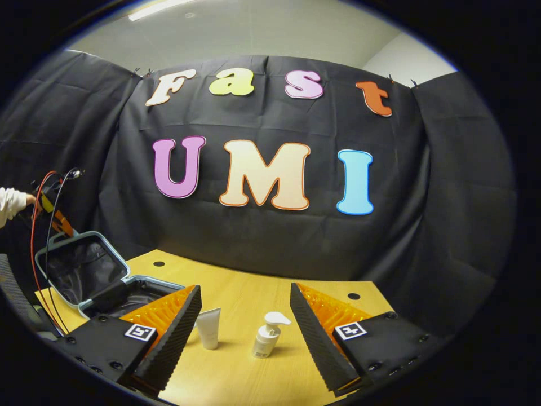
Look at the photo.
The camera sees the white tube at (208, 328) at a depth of 26.0 centimetres.
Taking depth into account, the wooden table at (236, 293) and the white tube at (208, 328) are 33.3 centimetres apart.
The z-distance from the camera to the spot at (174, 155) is 74.7 centimetres.
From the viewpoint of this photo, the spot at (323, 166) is 75.2 centimetres away.
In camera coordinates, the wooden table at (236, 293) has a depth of 57.9 centimetres.
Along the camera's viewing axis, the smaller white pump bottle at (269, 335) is 25.6 centimetres out.
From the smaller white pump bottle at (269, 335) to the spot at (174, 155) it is 87.0 centimetres.
